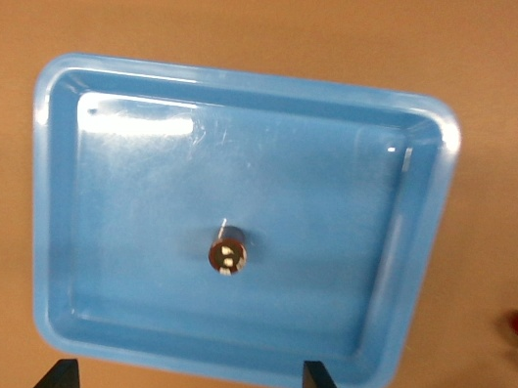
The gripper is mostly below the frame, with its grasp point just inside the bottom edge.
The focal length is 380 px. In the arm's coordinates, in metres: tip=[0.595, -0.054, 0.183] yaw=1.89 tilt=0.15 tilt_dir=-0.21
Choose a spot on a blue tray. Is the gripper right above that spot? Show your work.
Blue tray: pixel (158, 153)
Going straight down, the gripper lands at: (219, 259)
Error right in the picture ≈ -0.052 m
Error up in the picture ≈ 0.097 m
Picture right, in the arm's axes = (cos(yaw), sin(yaw)) = (cos(1.89), sin(1.89)) = (-0.314, 0.949)
Picture up, in the arm's axes = (-sin(yaw), cos(yaw)) = (-0.949, -0.314)
Move = error right × picture right + error up × picture up = -0.052 × (-0.314, 0.949) + 0.097 × (-0.949, -0.314) = (-0.076, -0.080) m
Target = tip + move = (0.595, -0.054) + (-0.076, -0.080) = (0.519, -0.134) m
Length of the move = √((-0.076)² + (-0.080)²) = 0.110 m
Lined up (within 0.02 m)? 0.110 ≥ 0.02, so no
